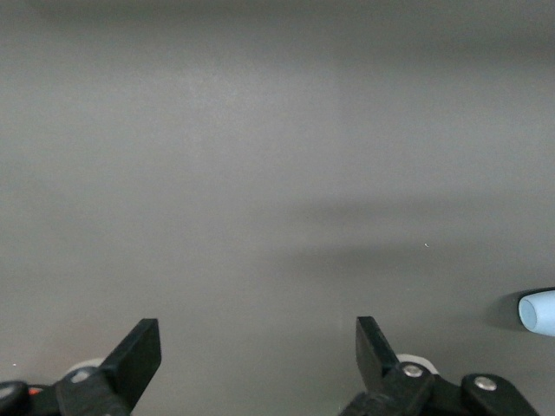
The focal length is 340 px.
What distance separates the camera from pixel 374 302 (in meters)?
0.548

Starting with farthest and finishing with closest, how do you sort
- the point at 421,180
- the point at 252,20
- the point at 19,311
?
the point at 19,311 → the point at 421,180 → the point at 252,20

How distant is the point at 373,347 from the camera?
4.79 inches

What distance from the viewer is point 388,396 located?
3.62 inches

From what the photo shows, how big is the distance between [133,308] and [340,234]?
14.32 inches

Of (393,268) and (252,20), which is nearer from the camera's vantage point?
(252,20)

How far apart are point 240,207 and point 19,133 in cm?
35.1

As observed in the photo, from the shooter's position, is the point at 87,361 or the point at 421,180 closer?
the point at 421,180

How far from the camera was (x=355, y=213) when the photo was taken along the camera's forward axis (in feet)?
1.698

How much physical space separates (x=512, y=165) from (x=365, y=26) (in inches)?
11.75

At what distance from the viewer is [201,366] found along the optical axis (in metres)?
0.579

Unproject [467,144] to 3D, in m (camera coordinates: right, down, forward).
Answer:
(0.277, -0.100, 0.493)

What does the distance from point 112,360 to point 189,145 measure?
1.378 feet

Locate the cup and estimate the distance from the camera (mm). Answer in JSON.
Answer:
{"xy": [539, 311], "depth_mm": 496}

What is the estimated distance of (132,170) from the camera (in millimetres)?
510

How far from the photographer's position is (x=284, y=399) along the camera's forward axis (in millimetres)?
590

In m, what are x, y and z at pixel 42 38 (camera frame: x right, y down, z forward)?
(-0.338, -0.246, 0.474)

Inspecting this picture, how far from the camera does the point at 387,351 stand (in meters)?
0.118
